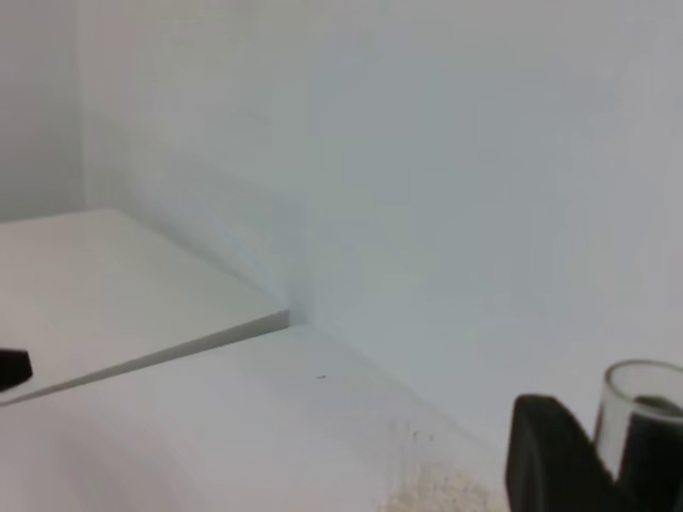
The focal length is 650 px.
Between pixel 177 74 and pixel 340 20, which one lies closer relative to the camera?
pixel 340 20

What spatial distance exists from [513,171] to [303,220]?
0.32 m

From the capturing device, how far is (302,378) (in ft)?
2.54

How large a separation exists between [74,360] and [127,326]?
0.09m

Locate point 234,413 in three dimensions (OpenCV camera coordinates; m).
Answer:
(-0.103, 0.149, 0.702)

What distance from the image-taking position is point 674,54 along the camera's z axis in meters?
0.47

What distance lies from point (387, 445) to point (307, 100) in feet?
1.32

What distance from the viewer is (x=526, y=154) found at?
1.887ft

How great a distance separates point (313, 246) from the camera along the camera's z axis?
0.84 m

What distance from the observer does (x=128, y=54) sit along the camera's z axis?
3.447 ft

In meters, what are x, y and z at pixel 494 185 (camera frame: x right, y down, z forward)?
(0.154, -0.084, 0.608)

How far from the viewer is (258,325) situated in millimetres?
888

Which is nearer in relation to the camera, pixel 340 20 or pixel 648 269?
pixel 648 269

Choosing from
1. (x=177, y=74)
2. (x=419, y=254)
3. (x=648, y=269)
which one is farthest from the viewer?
(x=177, y=74)

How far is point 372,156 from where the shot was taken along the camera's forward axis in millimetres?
714

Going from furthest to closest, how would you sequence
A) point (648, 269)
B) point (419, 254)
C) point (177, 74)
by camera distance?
1. point (177, 74)
2. point (419, 254)
3. point (648, 269)

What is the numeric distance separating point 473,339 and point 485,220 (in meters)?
0.13

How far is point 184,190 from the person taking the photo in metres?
1.04

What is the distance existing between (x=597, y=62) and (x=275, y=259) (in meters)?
0.51

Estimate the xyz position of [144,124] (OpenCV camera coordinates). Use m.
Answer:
(-0.304, -0.248, 1.072)

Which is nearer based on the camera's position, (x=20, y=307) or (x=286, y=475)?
(x=286, y=475)

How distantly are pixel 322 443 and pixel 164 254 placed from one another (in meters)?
0.49

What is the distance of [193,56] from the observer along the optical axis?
3.023 ft
